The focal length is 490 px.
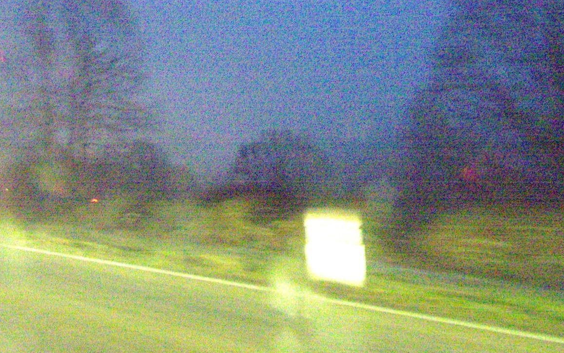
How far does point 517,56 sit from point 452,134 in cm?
665

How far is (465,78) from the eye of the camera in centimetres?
3730

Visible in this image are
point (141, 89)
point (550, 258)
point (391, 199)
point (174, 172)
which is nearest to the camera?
point (550, 258)

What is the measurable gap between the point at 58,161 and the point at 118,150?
12.0 feet

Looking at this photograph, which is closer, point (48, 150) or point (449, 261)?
point (449, 261)

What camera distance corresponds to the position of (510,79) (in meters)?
33.8

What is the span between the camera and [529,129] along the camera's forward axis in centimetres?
3457

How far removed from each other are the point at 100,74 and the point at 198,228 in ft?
49.2

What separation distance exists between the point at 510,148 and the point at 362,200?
1120 inches

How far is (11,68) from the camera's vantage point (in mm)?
25169

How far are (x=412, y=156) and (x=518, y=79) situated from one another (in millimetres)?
7861

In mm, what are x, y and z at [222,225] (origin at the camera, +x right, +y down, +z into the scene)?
(-1680, 1326, 13454)

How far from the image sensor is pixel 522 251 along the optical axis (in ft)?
31.7

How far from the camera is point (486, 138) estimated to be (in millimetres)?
37765

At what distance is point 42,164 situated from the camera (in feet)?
87.1

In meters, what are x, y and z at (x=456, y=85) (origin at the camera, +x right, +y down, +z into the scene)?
(13.42, -6.96, 40.50)

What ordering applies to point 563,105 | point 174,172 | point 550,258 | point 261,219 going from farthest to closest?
point 563,105 → point 174,172 → point 261,219 → point 550,258

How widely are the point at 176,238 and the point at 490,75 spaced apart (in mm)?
27540

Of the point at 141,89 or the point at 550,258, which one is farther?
the point at 141,89

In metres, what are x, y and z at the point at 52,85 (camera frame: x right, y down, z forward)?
(-13.89, -5.34, 27.76)

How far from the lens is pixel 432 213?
1319cm

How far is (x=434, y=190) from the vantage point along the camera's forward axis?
1571 inches
